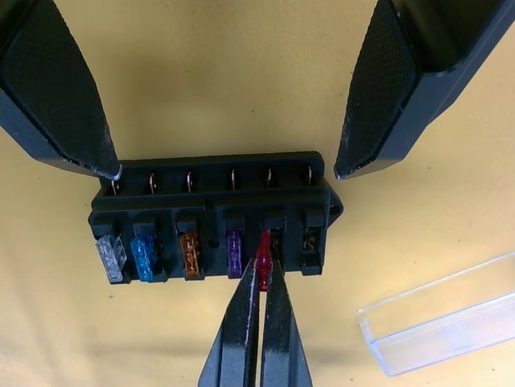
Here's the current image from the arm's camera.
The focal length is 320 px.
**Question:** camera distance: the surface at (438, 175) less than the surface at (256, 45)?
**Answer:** No

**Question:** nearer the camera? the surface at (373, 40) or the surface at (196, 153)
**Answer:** The surface at (373, 40)

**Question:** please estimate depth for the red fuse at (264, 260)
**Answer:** Approx. 11.5 cm

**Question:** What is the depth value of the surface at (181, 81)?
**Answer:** Approx. 11.7 cm

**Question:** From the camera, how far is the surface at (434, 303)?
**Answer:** Approx. 18.1 cm

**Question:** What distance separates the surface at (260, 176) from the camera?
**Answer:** Approx. 13.1 cm

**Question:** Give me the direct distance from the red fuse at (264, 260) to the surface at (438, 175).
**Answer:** Approx. 9.0 cm

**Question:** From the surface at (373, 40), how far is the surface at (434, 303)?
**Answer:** Approx. 16.6 cm

